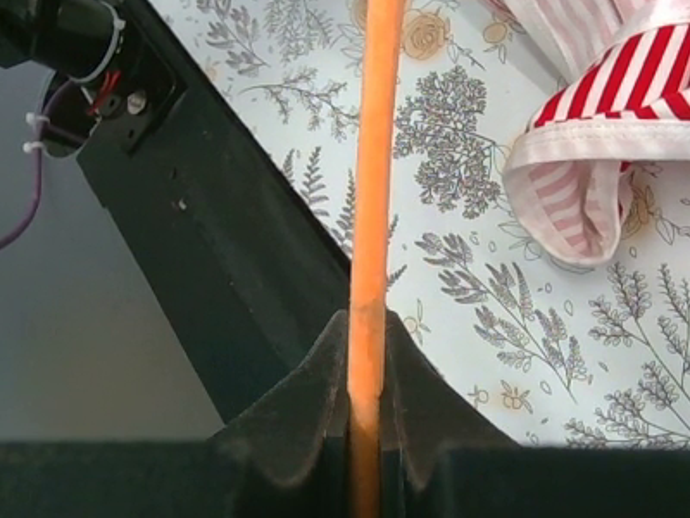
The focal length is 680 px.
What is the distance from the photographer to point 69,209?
1.760 ft

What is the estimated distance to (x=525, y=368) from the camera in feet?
1.008

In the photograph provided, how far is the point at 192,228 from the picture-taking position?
451 mm

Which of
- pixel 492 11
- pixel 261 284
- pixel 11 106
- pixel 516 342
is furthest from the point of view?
pixel 11 106

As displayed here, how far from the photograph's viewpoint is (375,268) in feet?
0.321

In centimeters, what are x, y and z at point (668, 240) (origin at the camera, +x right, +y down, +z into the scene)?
(13.7, -0.8, 27.9)

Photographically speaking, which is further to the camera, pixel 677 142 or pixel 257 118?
pixel 257 118

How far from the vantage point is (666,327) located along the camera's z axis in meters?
0.275

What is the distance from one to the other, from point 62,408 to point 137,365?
8.5 centimetres

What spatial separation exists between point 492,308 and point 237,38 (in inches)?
10.28

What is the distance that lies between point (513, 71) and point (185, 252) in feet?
0.789

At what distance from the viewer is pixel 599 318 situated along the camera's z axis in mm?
291

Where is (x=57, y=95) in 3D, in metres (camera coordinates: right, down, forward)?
(-0.243, -0.138, 0.577)

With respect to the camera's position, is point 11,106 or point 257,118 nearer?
point 257,118

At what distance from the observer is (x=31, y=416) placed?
52.3 centimetres

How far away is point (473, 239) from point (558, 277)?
0.047 m

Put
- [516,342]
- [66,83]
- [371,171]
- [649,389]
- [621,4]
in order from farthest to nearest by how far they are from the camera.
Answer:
1. [66,83]
2. [516,342]
3. [649,389]
4. [621,4]
5. [371,171]

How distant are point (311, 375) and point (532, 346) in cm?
22.4

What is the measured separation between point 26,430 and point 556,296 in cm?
41.7

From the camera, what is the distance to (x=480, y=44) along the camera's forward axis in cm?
34.6

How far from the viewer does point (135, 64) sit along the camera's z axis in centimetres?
50.4

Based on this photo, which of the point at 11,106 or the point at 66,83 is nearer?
the point at 66,83

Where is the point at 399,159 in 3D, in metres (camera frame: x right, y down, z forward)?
(0.030, -0.054, 0.364)
